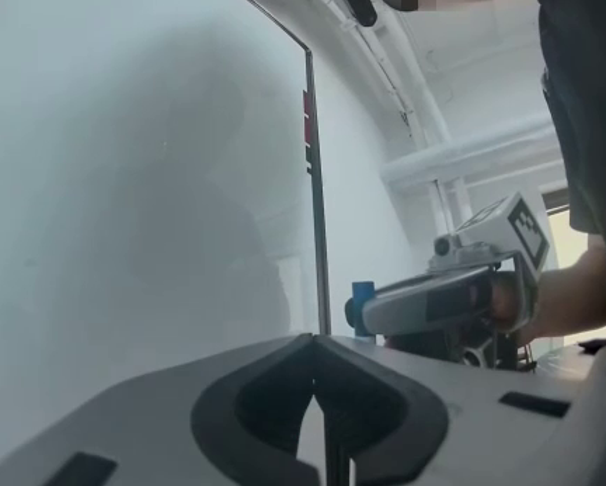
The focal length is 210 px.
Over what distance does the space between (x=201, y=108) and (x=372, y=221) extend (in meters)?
1.189

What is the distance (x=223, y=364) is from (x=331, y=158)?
1074 mm

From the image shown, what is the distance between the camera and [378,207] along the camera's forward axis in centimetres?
135.5

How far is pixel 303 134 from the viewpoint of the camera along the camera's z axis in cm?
29.3

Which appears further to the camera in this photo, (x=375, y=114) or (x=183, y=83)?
(x=375, y=114)

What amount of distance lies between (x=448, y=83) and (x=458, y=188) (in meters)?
1.141

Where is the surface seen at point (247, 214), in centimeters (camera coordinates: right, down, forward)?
(-5.4, -2.8, 20.3)

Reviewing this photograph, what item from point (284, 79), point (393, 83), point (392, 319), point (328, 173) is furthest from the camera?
point (393, 83)

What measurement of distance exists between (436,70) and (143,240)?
2.679 metres

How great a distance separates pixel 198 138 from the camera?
0.567ft

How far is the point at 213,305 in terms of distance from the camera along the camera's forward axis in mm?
164

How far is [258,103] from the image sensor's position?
0.772 feet

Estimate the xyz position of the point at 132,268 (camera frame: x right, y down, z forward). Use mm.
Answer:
(-117, 19, 124)

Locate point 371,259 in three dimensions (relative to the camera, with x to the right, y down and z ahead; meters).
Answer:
(0.377, 0.092, 1.140)

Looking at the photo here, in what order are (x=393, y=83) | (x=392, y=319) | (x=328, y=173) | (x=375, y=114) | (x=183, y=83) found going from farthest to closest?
(x=375, y=114) > (x=393, y=83) > (x=328, y=173) > (x=183, y=83) > (x=392, y=319)

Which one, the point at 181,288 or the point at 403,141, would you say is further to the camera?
the point at 403,141

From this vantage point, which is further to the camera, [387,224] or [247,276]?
[387,224]

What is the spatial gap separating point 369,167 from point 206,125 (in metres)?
1.381

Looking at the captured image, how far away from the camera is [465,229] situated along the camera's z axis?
172 mm

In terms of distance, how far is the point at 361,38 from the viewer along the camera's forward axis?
1066 millimetres

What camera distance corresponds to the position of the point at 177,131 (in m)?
0.158

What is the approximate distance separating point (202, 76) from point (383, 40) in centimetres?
182.2

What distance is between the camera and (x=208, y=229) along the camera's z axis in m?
0.171
